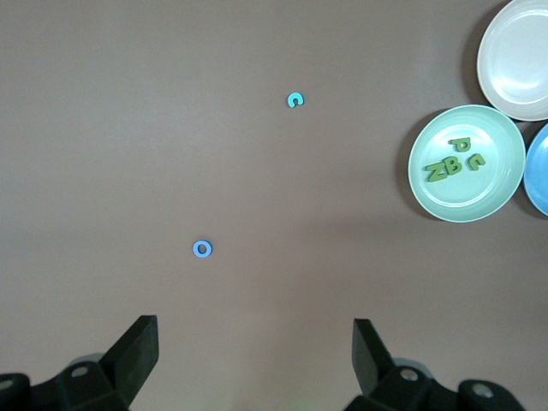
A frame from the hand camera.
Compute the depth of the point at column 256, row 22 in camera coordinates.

approx. 53.8 centimeters

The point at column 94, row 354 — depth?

approx. 65.6 centimeters

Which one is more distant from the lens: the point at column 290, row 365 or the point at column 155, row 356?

the point at column 290, row 365

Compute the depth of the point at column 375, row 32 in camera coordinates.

approx. 54.0 centimeters

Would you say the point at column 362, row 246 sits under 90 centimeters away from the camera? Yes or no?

yes

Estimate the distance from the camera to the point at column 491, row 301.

approx. 63.1 centimeters

